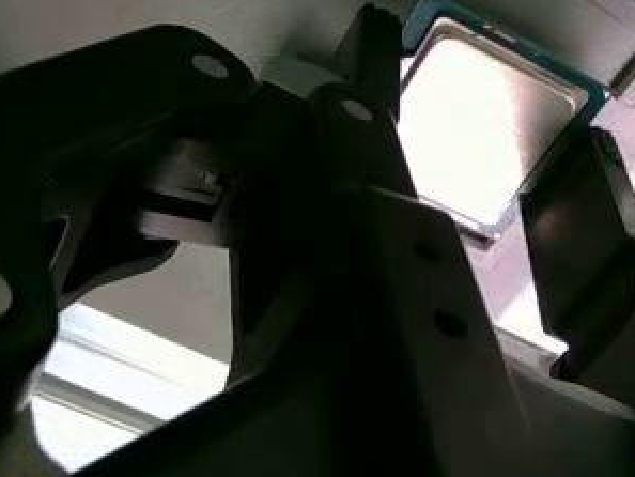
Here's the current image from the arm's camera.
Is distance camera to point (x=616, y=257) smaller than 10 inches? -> Yes
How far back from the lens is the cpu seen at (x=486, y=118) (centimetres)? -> 15.1 centimetres
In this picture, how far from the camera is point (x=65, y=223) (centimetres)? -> 9.9 centimetres
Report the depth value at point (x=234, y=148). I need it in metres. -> 0.112 metres
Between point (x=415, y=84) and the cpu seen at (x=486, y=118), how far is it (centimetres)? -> 1.5 centimetres
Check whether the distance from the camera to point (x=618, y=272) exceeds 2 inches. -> Yes
